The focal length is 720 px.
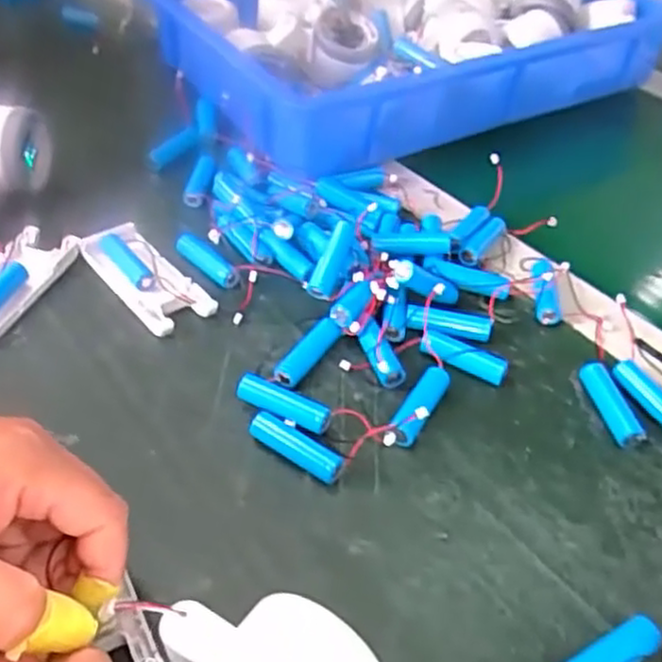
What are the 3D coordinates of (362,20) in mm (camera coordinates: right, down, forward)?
(27, -265, 613)

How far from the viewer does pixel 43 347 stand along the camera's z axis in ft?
1.36

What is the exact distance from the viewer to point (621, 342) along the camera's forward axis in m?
0.43

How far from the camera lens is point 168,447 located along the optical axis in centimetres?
36.4

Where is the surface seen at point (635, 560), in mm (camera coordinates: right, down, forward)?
(140, 106, 331)

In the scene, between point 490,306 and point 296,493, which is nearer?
point 296,493

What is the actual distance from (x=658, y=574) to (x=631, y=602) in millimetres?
21

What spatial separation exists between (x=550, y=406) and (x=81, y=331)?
0.27m

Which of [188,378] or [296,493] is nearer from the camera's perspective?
[296,493]

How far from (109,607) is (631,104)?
24.52 inches

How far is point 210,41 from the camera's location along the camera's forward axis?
1.814ft

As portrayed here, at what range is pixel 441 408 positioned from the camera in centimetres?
39.1

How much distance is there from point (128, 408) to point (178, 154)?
0.25 m

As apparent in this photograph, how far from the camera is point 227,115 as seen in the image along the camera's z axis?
0.60 m

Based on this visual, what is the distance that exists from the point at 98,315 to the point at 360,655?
0.886 feet

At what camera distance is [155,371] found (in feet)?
1.32

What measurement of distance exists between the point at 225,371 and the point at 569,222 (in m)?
0.42

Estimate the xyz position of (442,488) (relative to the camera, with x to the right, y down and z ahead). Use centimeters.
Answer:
(5.5, 7.7, 35.3)

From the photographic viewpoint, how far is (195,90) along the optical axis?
618mm

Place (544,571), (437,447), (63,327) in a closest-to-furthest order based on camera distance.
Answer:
1. (544,571)
2. (437,447)
3. (63,327)

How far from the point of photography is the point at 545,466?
36.7 centimetres

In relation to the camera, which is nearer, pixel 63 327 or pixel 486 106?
pixel 63 327

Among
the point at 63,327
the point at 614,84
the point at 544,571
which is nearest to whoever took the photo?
the point at 544,571
